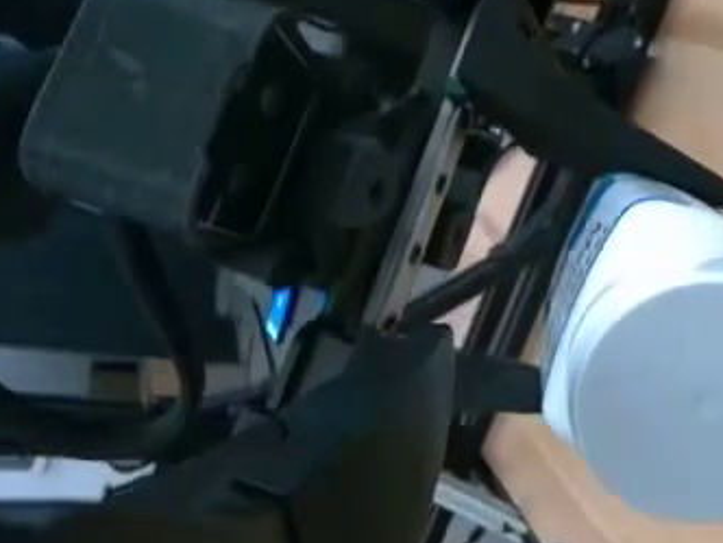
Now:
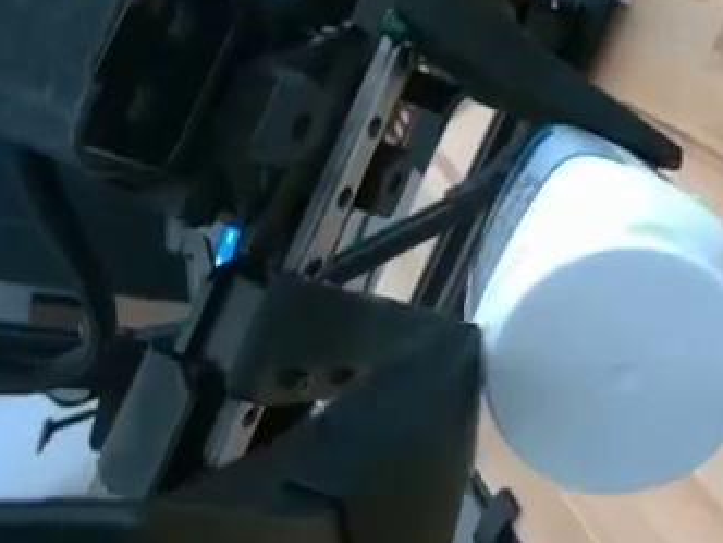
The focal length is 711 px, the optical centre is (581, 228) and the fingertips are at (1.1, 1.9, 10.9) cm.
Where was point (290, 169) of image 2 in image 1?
[365, 229]
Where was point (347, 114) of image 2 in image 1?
[414, 175]
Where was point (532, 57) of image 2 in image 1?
[591, 111]
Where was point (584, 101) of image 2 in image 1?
[645, 149]
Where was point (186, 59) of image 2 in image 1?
[271, 135]
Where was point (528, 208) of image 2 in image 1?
[599, 252]
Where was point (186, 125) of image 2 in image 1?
[271, 195]
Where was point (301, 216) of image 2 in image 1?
[376, 274]
